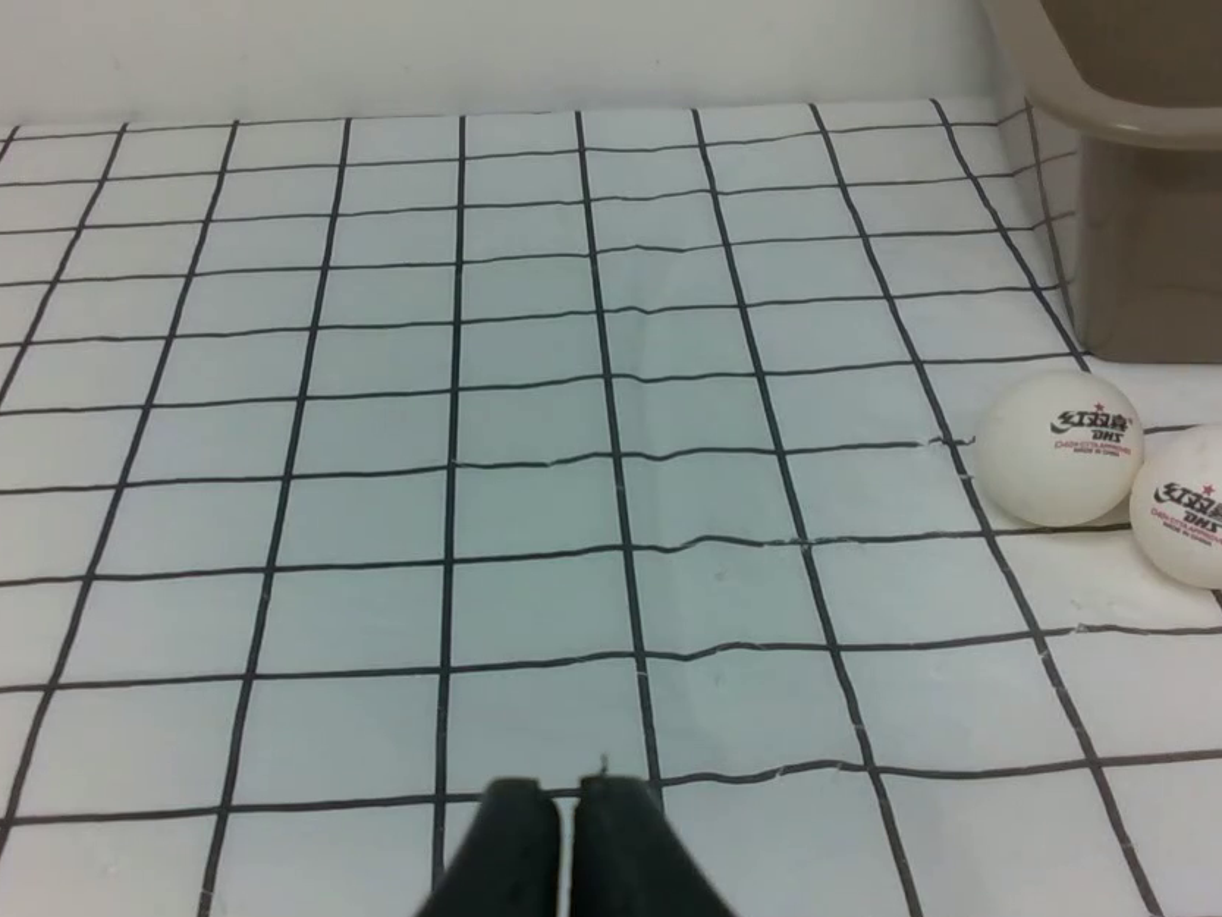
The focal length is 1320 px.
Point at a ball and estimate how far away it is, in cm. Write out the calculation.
Pixel: (1061, 430)
Opposite edges: (986, 414), (1130, 482)
Size in the image = √((1130 − 986)² + (482 − 414)²) = 159 px
Physical size ≈ 3.8 cm
Depth = focal length × physical size ÷ size in the image = 1320 × 3.8 ÷ 159 = 31.5 cm
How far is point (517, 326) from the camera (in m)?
0.43
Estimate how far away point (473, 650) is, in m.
0.32
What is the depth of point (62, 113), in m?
0.56
